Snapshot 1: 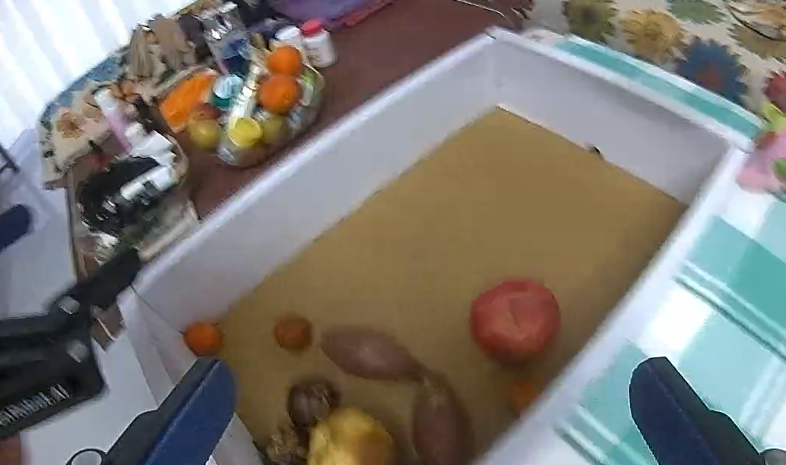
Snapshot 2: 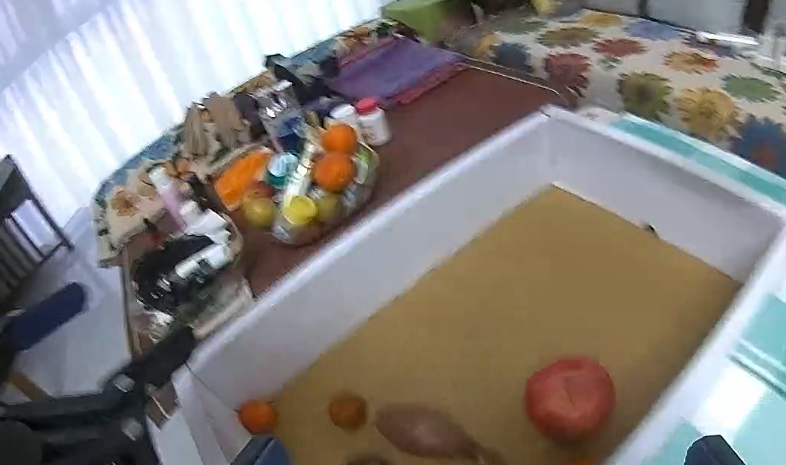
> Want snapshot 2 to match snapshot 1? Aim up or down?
down
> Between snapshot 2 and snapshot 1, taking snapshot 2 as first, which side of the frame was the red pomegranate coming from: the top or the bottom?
the bottom
